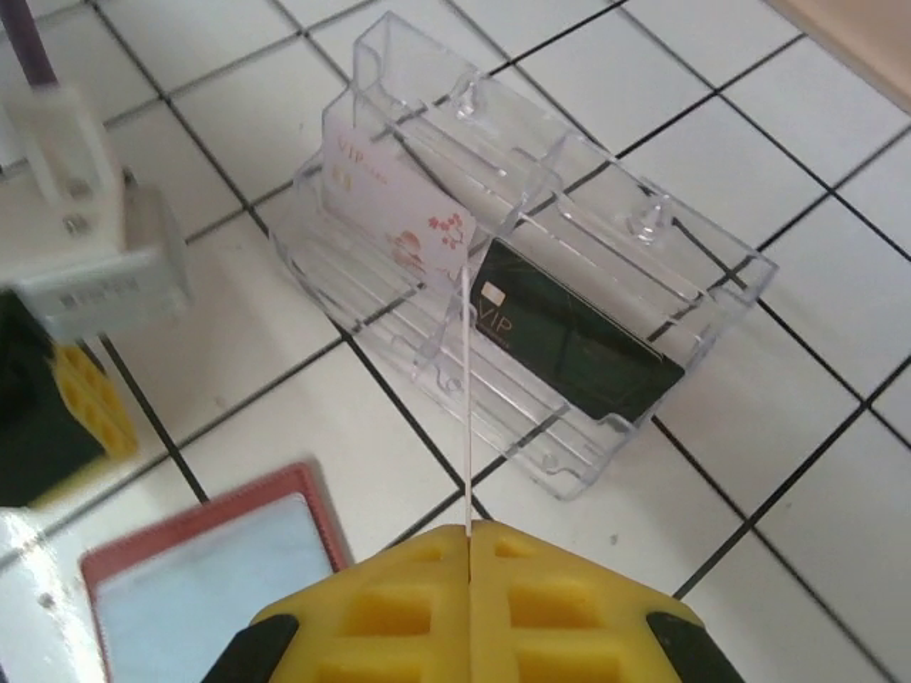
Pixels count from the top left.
The picture puts the dark credit card at a depth of nine inches.
The longest measurement of the dark credit card is around four inches.
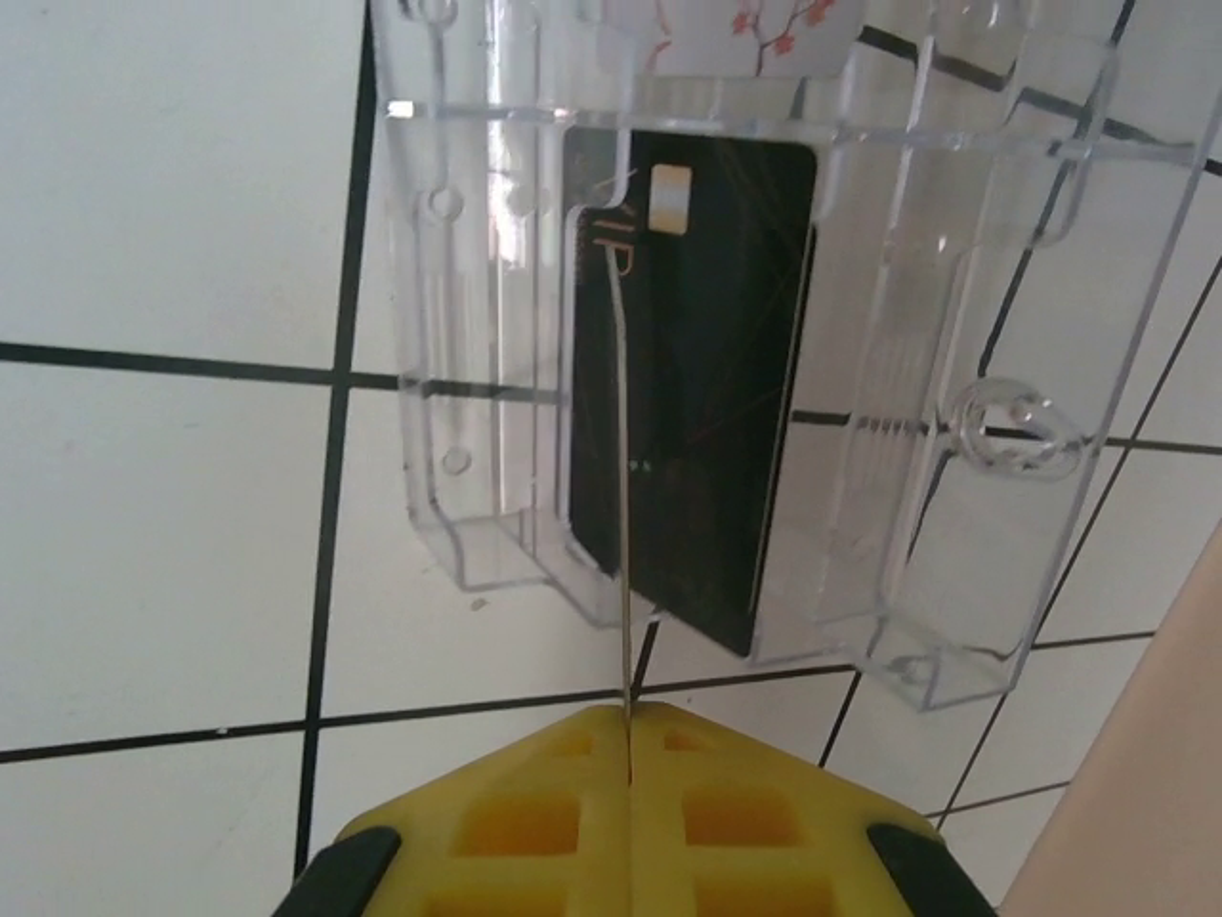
The picture puts the dark card near column 705, row 383 at a depth of five inches.
The longest measurement of the dark card near column 705, row 383 is around four inches.
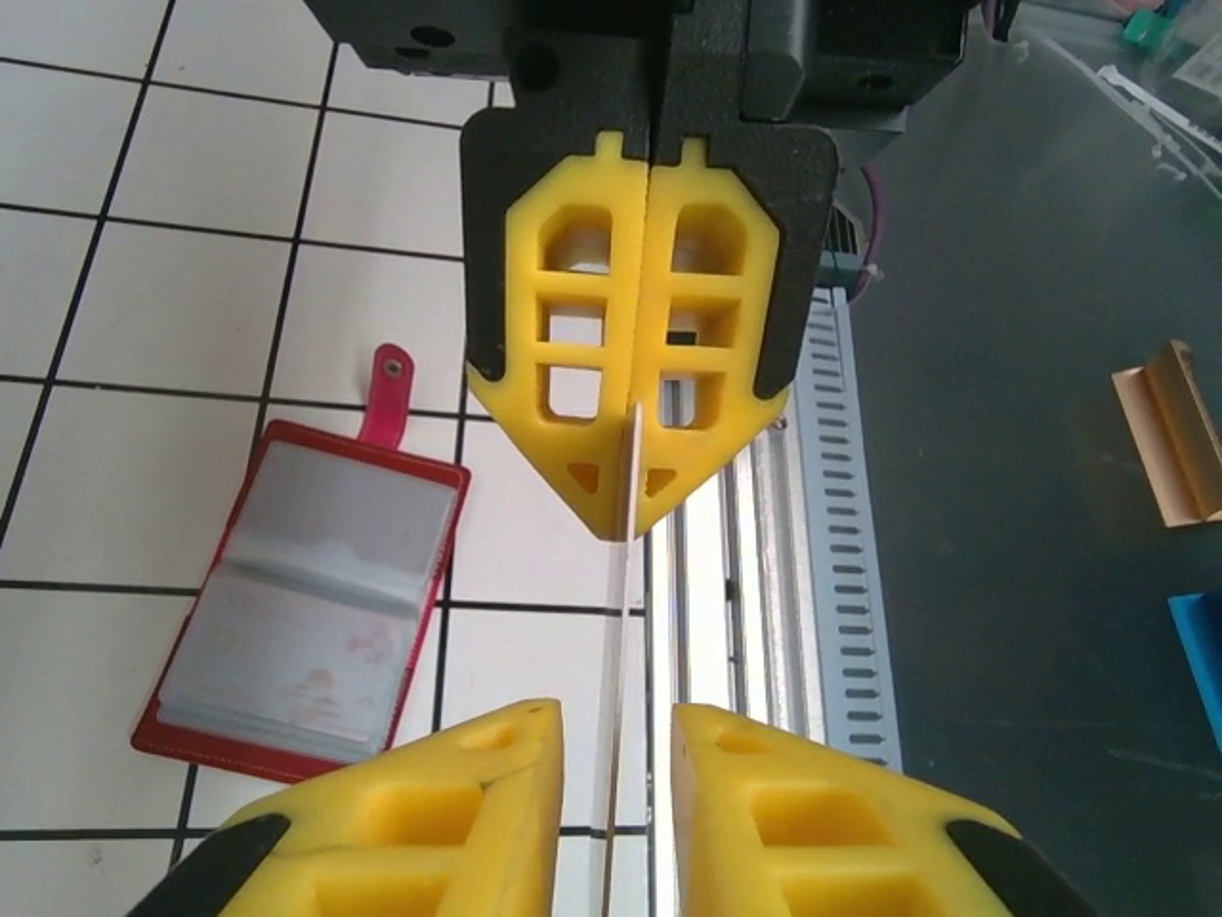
The picture puts the card holder at a depth of fourteen inches.
The longest measurement of the card holder is around seven inches.
